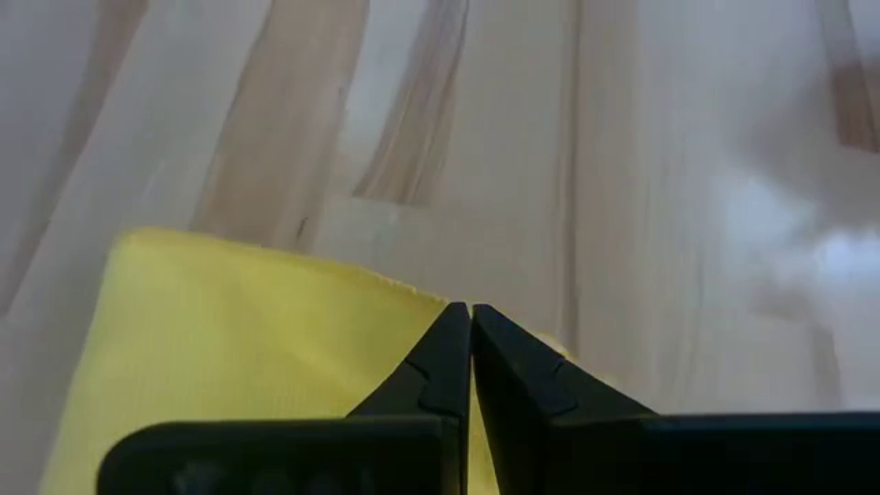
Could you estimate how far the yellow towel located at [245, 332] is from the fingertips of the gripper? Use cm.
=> 8.6 cm
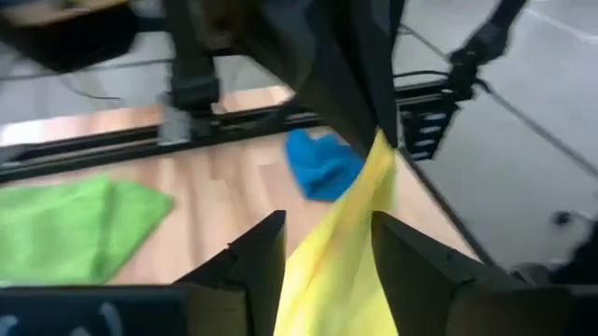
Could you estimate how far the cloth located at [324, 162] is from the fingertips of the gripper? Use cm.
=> 43.9 cm
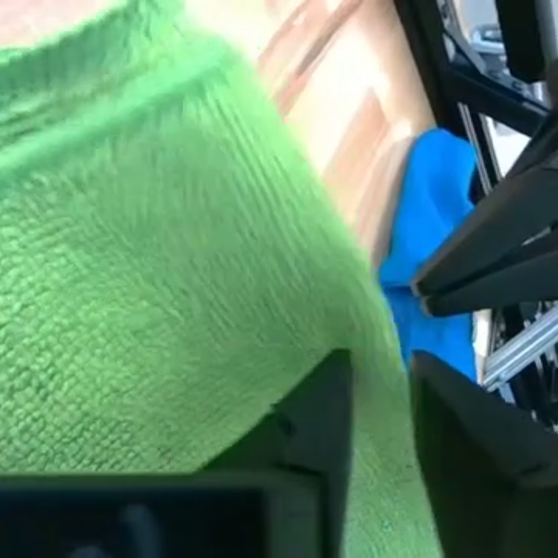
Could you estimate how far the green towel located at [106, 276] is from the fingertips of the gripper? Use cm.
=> 7.1 cm
